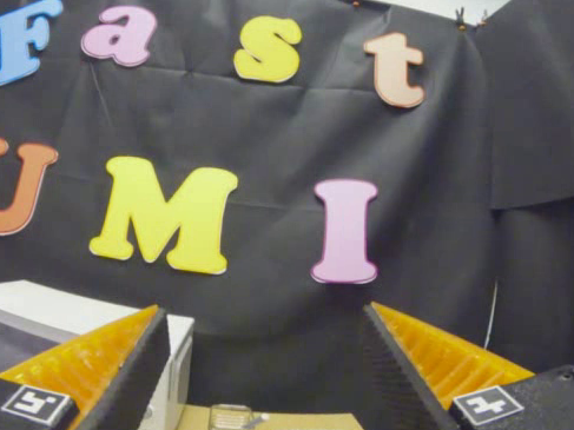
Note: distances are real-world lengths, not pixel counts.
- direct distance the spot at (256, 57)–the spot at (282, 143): 13 inches
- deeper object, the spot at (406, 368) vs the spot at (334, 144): the spot at (334, 144)
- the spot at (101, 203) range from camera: 37 inches
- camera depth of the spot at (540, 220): 33 inches
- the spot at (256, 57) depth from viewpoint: 42 inches
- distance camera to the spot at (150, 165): 39 inches
